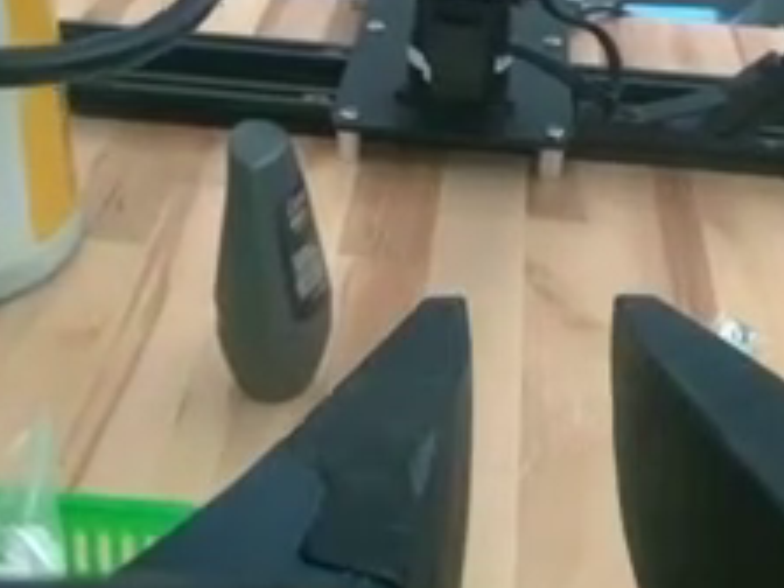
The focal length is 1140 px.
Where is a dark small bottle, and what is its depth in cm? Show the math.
Pixel: (278, 302)
Opposite edges: (218, 262), (323, 262)
Apparent size = 323 - 218 = 105 px
Actual size ≈ 3.8 cm
Distance = focal length * actual size / apparent size = 1140 * 3.8 / 105 = 41.3 cm
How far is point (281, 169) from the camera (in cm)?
39.9
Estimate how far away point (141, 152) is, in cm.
59.8
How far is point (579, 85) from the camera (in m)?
0.62
